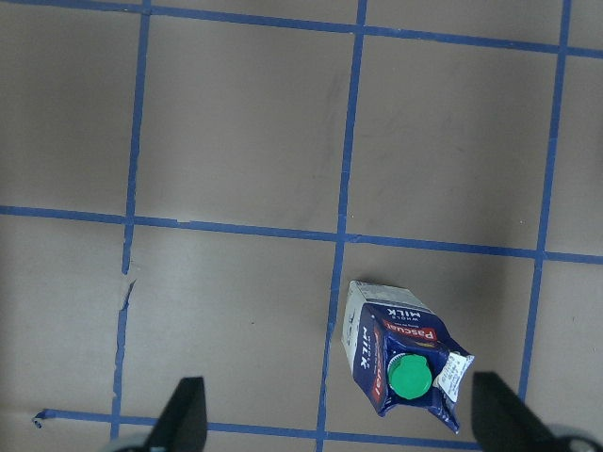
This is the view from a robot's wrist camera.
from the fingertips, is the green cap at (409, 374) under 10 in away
yes

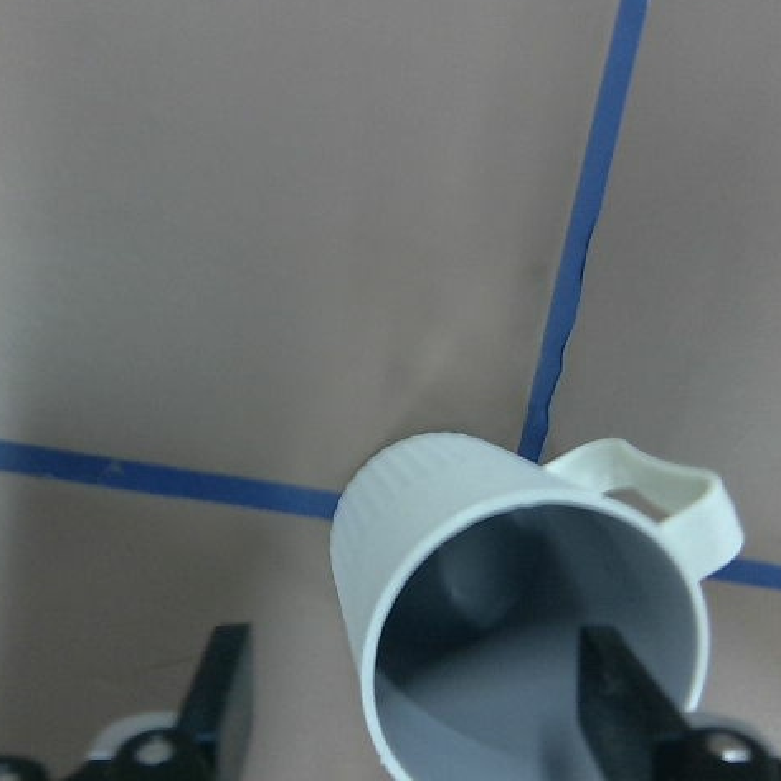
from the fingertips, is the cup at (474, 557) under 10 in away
yes

